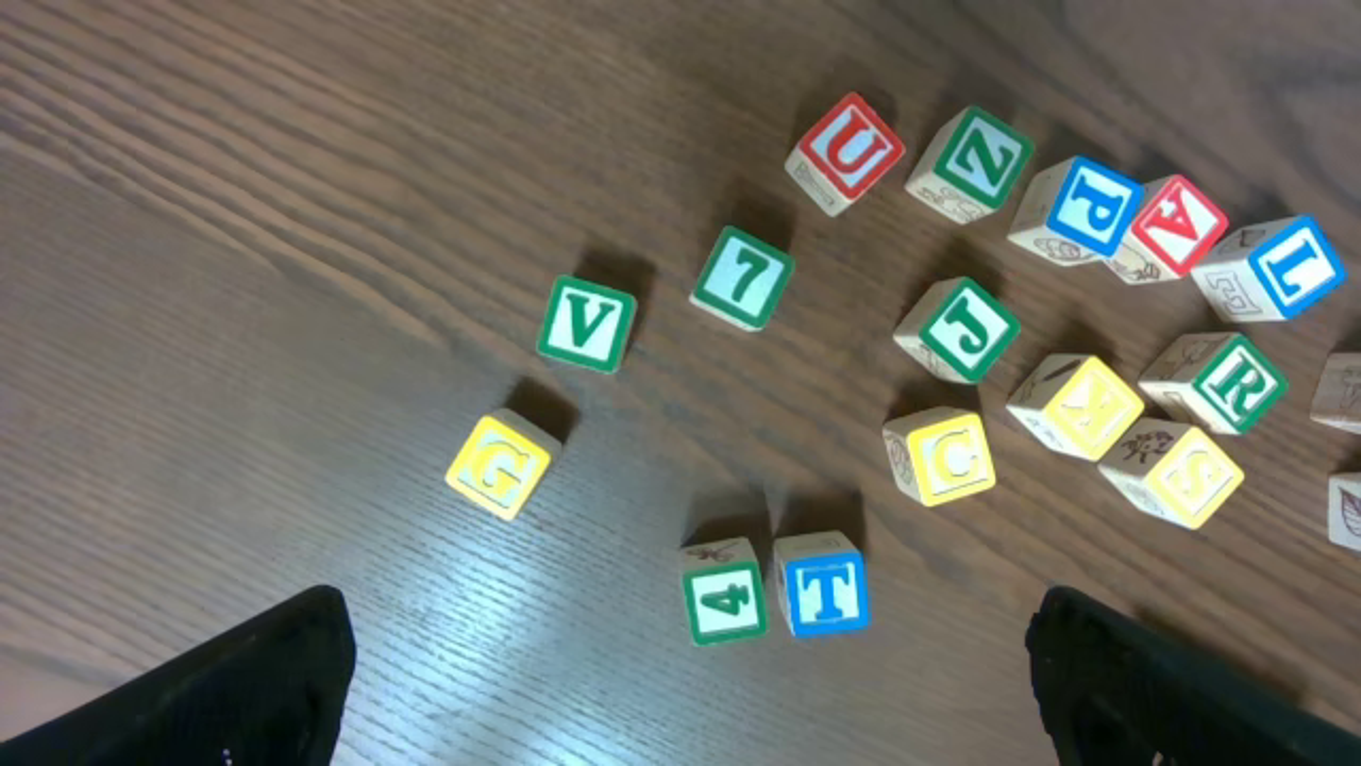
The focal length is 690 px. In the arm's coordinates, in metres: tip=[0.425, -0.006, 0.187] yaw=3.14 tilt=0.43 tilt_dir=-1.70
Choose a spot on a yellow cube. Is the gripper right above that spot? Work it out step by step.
Yellow cube: pixel (507, 454)
Going straight down, the gripper lands at: (656, 449)
Offset right in the image ≈ -0.056 m
Offset up in the image ≈ 0.002 m
Image right, in the arm's axes = (cos(yaw), sin(yaw)) = (cos(3.14), sin(3.14)) = (-1.000, 0.002)
Image up, in the arm's axes = (-sin(yaw), cos(yaw)) = (-0.002, -1.000)
Move = offset right × image right + offset up × image up = -0.056 × (-1.000, 0.002) + 0.002 × (-0.002, -1.000) = (0.056, -0.002) m
New position = tip + move = (0.425, -0.006) + (0.056, -0.002) = (0.481, -0.008) m
Distance to move = √(0.056² + (-0.002)²) = 0.056 m
Lined up (within 0.02 m)? 0.056 ≥ 0.02, so no
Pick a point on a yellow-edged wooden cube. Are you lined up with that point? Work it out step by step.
Yellow-edged wooden cube: pixel (1074, 403)
Going straight down, the gripper lands at: (656, 449)
Offset right in the image ≈ 0.160 m
Offset up in the image ≈ 0.022 m
Image right, in the arm's axes = (cos(yaw), sin(yaw)) = (cos(3.14), sin(3.14)) = (-1.000, 0.002)
Image up, in the arm's axes = (-sin(yaw), cos(yaw)) = (-0.002, -1.000)
Move = offset right × image right + offset up × image up = 0.160 × (-1.000, 0.002) + 0.022 × (-0.002, -1.000) = (-0.160, -0.022) m
New position = tip + move = (0.425, -0.006) + (-0.160, -0.022) = (0.265, -0.028) m
Distance to move = √((-0.160)² + (-0.022)²) = 0.162 m
Lined up (within 0.02 m)? 0.162 ≥ 0.02, so no
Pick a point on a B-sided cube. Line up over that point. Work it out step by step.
B-sided cube: pixel (958, 330)
Going straight down, the gripper lands at: (656, 449)
Offset right in the image ≈ 0.113 m
Offset up in the image ≈ 0.049 m
Image right, in the arm's axes = (cos(yaw), sin(yaw)) = (cos(3.14), sin(3.14)) = (-1.000, 0.002)
Image up, in the arm's axes = (-sin(yaw), cos(yaw)) = (-0.002, -1.000)
Move = offset right × image right + offset up × image up = 0.113 × (-1.000, 0.002) + 0.049 × (-0.002, -1.000) = (-0.113, -0.049) m
New position = tip + move = (0.425, -0.006) + (-0.113, -0.049) = (0.312, -0.055) m
Distance to move = √((-0.113)² + (-0.049)²) = 0.123 m
Already lined up (within 0.02 m)? 0.123 ≥ 0.02, so no
